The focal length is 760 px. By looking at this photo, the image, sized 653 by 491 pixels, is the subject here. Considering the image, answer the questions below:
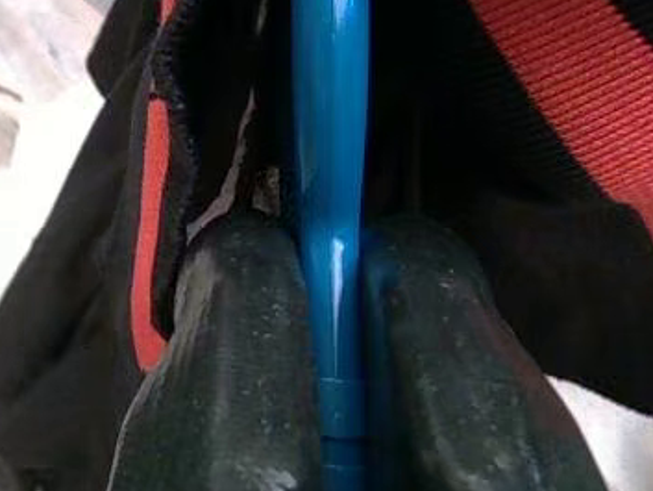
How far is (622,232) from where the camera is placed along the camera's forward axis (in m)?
0.090

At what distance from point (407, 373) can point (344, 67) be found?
34 mm

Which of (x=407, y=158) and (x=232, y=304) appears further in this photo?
(x=407, y=158)

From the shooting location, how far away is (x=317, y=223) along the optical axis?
0.083 m

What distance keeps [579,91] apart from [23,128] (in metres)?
1.075

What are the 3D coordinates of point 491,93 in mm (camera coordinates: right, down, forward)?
(19, -18, 89)

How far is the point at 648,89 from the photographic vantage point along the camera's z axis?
0.247 feet

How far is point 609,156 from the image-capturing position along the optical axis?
3.25 inches

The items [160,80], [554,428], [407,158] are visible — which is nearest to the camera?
[554,428]

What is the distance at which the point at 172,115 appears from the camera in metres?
0.084

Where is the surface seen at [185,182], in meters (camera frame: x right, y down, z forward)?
(-0.017, -0.008, 0.088)

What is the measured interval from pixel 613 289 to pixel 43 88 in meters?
1.128

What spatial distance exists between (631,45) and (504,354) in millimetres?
33

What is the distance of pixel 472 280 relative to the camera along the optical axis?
3.00 inches

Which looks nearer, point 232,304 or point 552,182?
point 232,304

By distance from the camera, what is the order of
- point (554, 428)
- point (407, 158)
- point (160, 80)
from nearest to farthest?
point (554, 428) → point (160, 80) → point (407, 158)

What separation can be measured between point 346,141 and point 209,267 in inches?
0.80

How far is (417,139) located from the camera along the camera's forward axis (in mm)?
106

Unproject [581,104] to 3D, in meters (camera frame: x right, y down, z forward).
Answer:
(0.027, -0.015, 0.080)

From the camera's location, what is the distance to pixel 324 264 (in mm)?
82

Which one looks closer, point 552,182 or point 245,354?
point 245,354

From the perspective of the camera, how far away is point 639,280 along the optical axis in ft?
0.308
